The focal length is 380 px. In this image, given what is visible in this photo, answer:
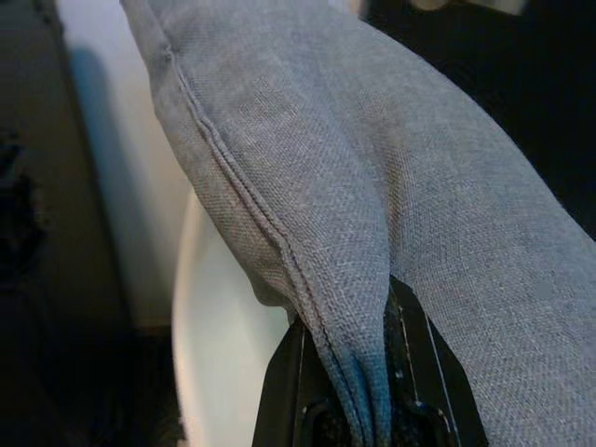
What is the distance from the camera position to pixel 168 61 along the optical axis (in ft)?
0.511

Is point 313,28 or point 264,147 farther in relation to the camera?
point 313,28

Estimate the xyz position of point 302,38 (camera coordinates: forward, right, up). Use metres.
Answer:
(0.149, 0.000, 0.071)

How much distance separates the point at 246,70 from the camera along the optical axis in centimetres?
13.1

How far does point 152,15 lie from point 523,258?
0.605 ft

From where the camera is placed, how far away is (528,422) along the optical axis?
0.082 meters

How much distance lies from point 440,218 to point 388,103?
5.1 centimetres

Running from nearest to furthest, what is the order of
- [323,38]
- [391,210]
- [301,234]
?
[301,234] → [391,210] → [323,38]

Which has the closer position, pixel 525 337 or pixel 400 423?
pixel 400 423

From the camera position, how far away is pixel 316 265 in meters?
0.082

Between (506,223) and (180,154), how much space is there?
11.3cm

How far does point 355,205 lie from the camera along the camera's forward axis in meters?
0.090

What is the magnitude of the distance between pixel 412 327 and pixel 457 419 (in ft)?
0.056

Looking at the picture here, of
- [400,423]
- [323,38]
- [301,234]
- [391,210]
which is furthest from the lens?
[323,38]

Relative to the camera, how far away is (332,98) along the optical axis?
139 mm

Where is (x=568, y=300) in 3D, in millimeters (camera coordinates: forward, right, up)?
(104, 73, -22)

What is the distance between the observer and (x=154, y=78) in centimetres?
17.0

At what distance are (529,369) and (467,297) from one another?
2.2cm

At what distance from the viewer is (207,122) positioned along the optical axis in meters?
0.123

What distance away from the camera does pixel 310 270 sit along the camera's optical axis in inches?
3.22

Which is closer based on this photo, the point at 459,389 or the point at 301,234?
the point at 459,389

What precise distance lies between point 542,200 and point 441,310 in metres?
0.057

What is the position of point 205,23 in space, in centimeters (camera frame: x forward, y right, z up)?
(15.5, -4.0, 8.0)
